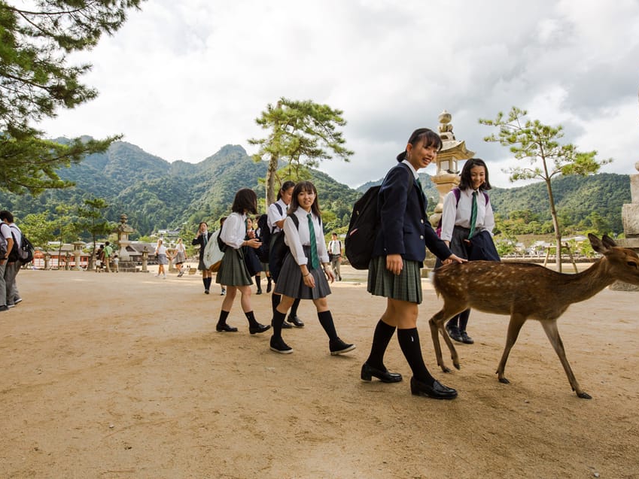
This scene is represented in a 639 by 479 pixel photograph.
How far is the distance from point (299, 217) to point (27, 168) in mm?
9698

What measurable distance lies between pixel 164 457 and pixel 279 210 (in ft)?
12.5

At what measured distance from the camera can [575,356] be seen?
388cm

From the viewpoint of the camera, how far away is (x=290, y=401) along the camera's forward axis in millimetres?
2687

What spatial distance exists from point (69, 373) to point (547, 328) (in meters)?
3.82

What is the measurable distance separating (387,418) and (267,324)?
3336mm

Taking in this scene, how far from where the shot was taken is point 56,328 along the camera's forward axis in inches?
200

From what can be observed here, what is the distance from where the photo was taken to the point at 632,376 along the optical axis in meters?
3.29

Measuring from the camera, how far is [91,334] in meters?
4.75

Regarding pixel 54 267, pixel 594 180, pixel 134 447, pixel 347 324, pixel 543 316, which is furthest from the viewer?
pixel 594 180

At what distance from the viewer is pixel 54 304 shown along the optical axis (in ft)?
24.7

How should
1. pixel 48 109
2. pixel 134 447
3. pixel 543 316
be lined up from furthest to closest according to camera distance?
pixel 48 109 → pixel 543 316 → pixel 134 447

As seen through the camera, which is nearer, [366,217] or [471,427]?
[471,427]

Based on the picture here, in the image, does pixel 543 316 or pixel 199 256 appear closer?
pixel 543 316

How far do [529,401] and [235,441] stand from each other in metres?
1.96

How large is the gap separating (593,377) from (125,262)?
2398 centimetres

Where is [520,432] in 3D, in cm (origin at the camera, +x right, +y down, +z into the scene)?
(111, 107, 228)

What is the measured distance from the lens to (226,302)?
4.81m

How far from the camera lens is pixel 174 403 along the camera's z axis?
8.48 feet

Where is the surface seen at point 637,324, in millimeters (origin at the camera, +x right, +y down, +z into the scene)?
(4088, 1100, 5411)

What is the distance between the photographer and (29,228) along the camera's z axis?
36504 millimetres

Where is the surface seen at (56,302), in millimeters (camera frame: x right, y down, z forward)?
(-5430, 1307, 7760)
